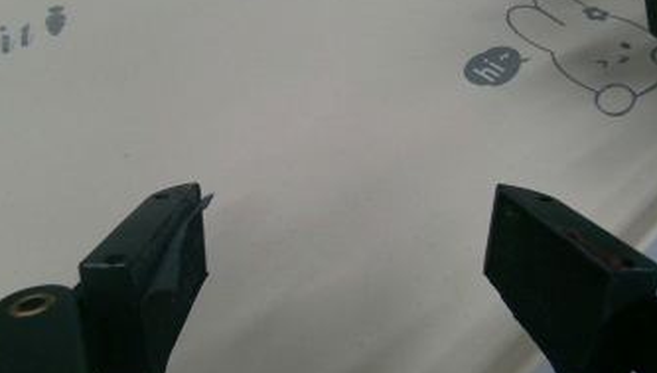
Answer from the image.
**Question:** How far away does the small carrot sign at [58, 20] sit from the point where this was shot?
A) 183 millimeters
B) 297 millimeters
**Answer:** A

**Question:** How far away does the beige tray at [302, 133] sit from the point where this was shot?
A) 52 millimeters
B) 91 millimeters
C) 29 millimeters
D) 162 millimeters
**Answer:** D

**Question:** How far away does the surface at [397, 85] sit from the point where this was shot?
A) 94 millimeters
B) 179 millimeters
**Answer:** B

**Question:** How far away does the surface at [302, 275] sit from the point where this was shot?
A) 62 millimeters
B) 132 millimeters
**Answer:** B

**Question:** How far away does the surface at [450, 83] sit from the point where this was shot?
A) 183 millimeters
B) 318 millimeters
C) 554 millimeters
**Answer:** A

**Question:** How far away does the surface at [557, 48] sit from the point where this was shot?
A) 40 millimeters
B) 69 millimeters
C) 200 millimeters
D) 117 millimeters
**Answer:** C

